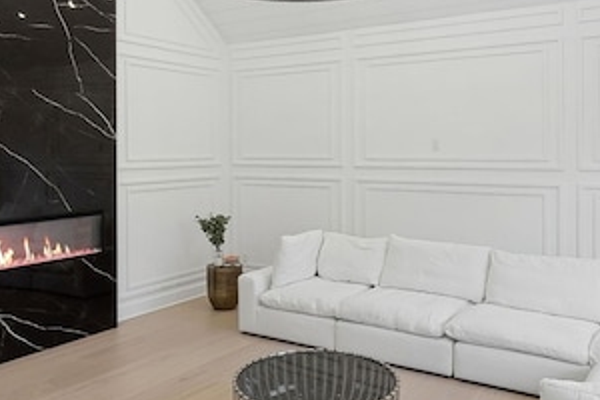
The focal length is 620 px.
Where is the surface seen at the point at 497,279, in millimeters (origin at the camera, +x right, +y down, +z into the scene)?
(1473, 571, 4671)

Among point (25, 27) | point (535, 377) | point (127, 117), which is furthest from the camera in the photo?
point (127, 117)

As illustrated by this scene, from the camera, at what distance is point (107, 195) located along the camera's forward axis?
18.0 feet

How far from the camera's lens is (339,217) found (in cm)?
639

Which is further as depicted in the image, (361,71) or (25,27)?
(361,71)

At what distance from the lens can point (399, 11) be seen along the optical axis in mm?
5602

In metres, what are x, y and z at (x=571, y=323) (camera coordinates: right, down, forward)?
(1.79, 0.79, 4.15)

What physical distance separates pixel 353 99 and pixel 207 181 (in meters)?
1.83

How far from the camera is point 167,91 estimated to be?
20.2 ft

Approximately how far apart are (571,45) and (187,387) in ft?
12.9

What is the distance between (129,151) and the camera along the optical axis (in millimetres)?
5787

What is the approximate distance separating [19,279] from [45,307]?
0.34m

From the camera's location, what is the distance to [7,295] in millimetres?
4757

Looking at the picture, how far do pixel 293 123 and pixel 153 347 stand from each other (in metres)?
2.69

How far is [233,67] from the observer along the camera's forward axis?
6.88m

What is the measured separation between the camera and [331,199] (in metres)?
6.42

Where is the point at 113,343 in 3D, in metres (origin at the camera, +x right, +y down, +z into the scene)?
(-1.50, 1.12, 5.20)

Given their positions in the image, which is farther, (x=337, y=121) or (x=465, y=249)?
(x=337, y=121)

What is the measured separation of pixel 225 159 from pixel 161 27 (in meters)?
1.66

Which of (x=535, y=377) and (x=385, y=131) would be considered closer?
(x=535, y=377)

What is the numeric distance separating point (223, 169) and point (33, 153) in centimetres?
241

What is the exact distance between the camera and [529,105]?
5.18 m

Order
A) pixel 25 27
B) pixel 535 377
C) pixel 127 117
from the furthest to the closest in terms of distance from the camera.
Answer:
pixel 127 117 > pixel 25 27 > pixel 535 377
